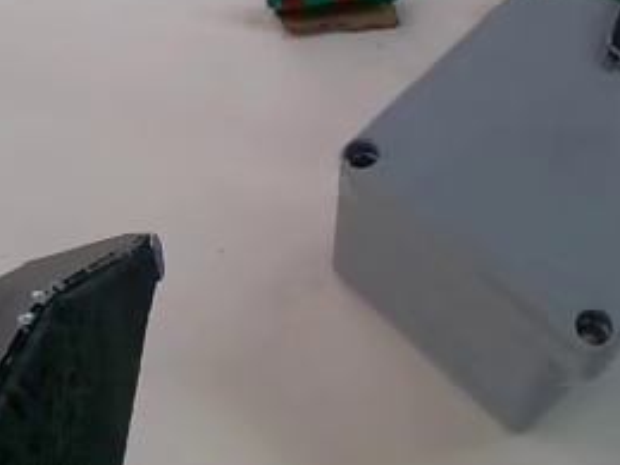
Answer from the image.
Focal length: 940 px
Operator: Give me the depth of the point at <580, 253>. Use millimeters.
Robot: 187 millimeters
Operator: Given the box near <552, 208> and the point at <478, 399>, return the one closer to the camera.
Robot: The box near <552, 208>
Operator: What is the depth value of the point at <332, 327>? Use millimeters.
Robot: 247 millimeters
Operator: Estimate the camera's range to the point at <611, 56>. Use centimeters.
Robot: 21.0 centimeters
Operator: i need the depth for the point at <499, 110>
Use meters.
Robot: 0.208 meters
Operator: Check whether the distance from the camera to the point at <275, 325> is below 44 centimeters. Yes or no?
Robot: Yes
